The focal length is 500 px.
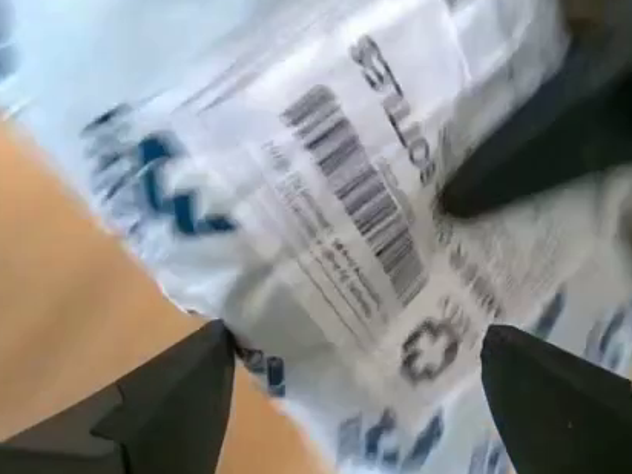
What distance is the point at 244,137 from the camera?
98mm

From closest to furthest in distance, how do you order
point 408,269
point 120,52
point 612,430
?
1. point 612,430
2. point 120,52
3. point 408,269

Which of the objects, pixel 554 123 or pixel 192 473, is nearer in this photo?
pixel 192 473

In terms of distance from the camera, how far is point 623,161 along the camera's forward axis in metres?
0.126

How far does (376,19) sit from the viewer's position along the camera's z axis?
0.103 m

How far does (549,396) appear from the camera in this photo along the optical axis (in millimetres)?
79

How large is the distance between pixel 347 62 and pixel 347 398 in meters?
0.079

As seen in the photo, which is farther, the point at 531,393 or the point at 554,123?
the point at 554,123

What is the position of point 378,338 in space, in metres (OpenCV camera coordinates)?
(0.015, 0.025, 0.122)

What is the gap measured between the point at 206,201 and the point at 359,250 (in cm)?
3.7

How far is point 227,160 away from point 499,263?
80mm

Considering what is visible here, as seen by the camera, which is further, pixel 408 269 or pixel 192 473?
pixel 408 269

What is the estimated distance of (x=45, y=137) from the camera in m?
0.091

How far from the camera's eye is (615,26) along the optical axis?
109 millimetres

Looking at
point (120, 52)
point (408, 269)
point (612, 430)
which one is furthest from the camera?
point (408, 269)

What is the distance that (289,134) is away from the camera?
101 millimetres

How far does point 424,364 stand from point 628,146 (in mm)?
74

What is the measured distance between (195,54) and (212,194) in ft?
0.087

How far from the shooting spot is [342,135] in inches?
4.16

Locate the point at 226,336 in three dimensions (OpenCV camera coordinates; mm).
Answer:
(-18, 20, 97)

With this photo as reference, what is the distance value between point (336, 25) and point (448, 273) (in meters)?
0.065

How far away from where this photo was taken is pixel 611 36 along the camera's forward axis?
0.110 meters

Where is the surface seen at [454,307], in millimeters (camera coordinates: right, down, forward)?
(37, 19, 130)
